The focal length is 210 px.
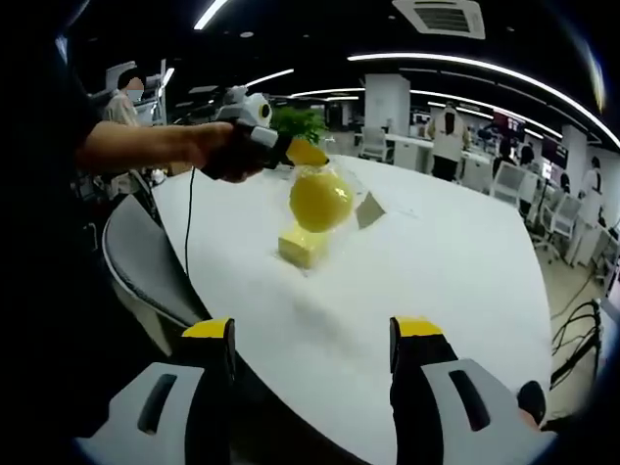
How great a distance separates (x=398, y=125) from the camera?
4.41 meters

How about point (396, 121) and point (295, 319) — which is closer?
point (295, 319)

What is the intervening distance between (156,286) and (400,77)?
5.88 meters

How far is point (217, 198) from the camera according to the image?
728 millimetres

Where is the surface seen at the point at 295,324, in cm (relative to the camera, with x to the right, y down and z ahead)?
(-2.2, 13.5, 28.2)

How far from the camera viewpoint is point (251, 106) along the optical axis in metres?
0.25

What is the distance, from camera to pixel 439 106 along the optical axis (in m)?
4.06

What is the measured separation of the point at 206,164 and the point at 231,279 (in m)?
0.21

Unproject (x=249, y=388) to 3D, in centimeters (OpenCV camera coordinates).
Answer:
(-7.5, 19.3, 19.5)

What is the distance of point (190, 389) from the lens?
0.04 m

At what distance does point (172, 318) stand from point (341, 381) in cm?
21.9

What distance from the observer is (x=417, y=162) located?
2794mm

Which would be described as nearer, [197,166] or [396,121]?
[197,166]

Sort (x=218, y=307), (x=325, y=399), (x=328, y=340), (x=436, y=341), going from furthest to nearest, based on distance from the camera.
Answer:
(x=218, y=307), (x=328, y=340), (x=325, y=399), (x=436, y=341)

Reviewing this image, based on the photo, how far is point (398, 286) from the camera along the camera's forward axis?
0.34 m

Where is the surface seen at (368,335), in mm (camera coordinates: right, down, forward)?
(83, 146, 259)

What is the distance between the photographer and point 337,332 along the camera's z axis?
0.27 m

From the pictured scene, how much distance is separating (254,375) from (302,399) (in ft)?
0.23

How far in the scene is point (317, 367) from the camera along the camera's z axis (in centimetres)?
22.2

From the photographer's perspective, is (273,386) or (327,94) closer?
(273,386)

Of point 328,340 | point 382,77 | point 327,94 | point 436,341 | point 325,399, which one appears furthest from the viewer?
point 327,94

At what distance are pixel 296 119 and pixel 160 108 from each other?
1.95 m

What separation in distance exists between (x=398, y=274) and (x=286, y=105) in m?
5.64
